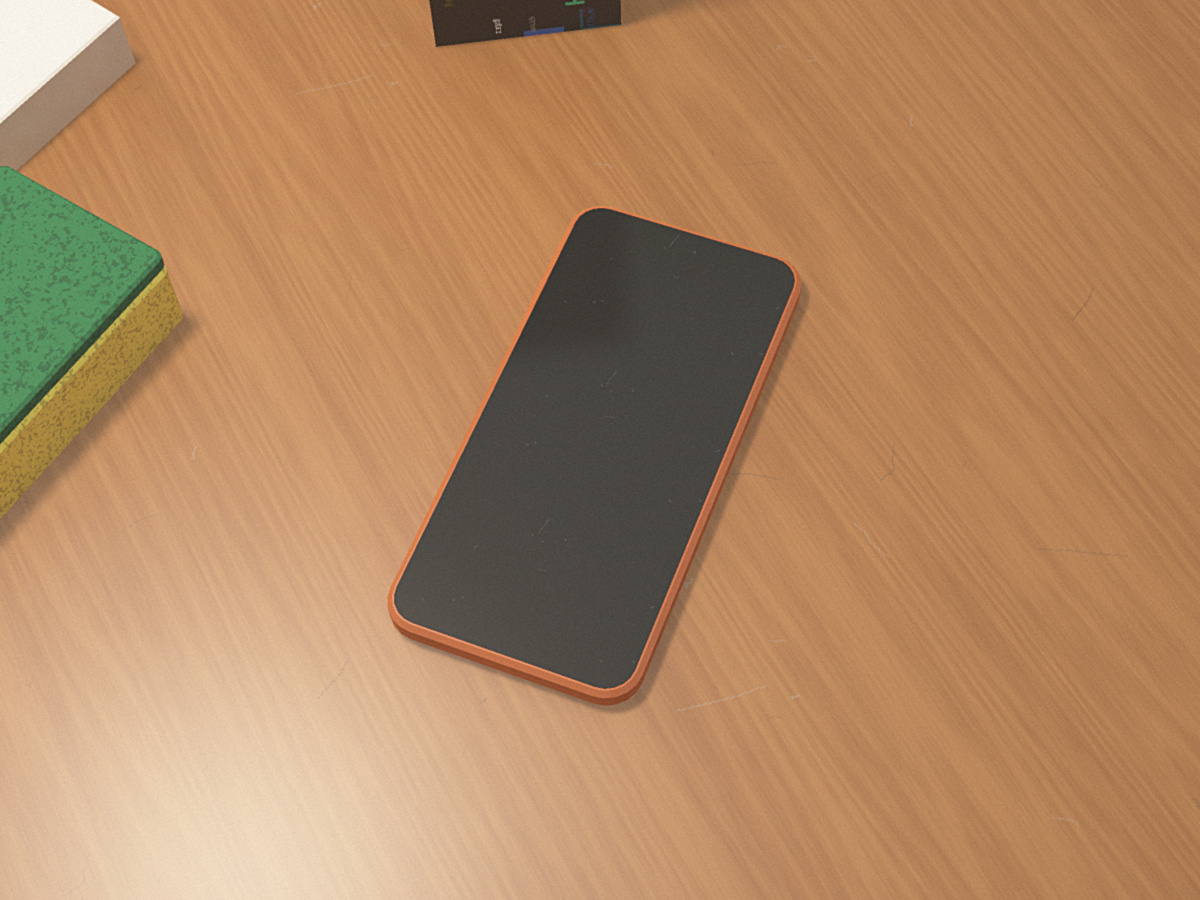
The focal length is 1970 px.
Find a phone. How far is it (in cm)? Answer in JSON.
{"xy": [597, 456], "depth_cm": 55.6}
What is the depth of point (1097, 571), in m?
0.543
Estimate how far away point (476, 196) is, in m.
0.614
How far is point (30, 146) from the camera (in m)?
0.623
